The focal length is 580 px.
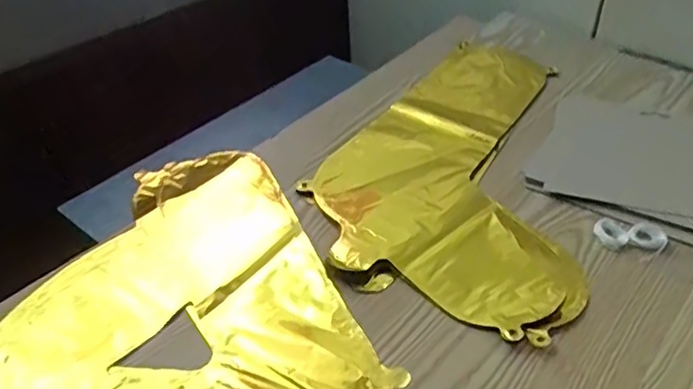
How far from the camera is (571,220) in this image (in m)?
0.51

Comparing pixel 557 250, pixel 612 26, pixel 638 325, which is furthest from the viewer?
pixel 612 26

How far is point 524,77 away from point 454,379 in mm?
430

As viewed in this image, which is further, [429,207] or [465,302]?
[429,207]

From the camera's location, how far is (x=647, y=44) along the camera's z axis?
2.431 feet

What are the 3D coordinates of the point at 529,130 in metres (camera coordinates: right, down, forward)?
(0.192, -0.067, 0.614)

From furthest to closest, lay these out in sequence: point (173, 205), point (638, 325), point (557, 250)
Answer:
1. point (173, 205)
2. point (557, 250)
3. point (638, 325)

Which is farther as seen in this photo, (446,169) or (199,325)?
(446,169)

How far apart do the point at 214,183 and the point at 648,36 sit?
57.2cm

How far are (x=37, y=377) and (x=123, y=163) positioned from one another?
0.820ft

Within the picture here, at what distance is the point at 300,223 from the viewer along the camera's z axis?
1.695 ft

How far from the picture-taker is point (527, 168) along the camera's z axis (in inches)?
22.16

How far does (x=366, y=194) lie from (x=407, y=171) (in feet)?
0.19

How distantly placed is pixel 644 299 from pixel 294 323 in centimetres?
26.0

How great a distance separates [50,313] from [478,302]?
31.8cm

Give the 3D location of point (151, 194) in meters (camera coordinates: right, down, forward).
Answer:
(-0.190, 0.000, 0.569)

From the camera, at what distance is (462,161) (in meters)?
0.58

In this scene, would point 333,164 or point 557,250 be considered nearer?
point 557,250

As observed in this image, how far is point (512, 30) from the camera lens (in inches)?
31.87

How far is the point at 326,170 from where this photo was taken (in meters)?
0.56

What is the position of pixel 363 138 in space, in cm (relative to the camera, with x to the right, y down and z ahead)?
(1.8, -5.9, 60.6)

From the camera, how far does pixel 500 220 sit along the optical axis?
1.654 feet

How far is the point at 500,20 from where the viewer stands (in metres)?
0.84
